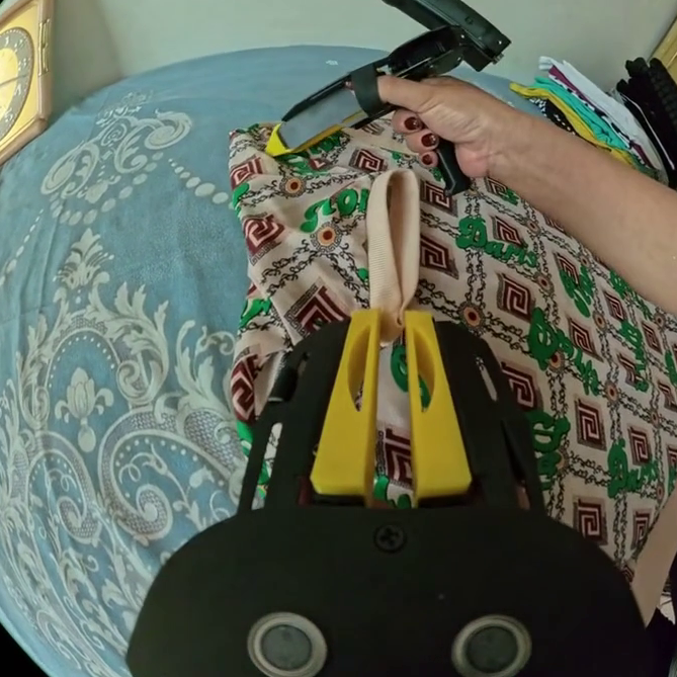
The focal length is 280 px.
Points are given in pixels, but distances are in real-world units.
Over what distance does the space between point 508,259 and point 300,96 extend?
1.360 ft

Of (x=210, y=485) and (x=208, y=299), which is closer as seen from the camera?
(x=210, y=485)

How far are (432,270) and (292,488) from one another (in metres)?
0.239

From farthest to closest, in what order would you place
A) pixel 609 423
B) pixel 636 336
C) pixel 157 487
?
1. pixel 636 336
2. pixel 609 423
3. pixel 157 487

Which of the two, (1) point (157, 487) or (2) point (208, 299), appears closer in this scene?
(1) point (157, 487)

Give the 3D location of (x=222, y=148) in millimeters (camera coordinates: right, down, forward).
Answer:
(-159, -235, 302)

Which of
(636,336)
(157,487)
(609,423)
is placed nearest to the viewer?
(157,487)

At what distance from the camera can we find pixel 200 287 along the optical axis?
234 mm

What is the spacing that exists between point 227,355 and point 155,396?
6.7 cm

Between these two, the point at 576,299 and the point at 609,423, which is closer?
the point at 609,423

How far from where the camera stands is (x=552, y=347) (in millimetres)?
237

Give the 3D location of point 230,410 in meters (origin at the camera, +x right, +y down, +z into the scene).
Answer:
(-0.080, 0.052, 0.199)

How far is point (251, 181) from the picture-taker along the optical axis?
0.254 m

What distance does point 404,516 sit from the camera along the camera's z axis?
51mm

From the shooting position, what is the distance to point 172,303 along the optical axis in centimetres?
22.7

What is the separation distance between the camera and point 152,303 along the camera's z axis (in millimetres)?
225

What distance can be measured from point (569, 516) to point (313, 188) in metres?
0.409

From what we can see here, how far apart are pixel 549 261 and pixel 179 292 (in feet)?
1.354

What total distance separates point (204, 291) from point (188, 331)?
3.7 centimetres

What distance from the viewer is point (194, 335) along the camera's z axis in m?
0.219

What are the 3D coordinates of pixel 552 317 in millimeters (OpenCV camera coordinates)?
(231, -22, 251)

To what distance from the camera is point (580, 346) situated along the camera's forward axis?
241 millimetres

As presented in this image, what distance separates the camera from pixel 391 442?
189mm
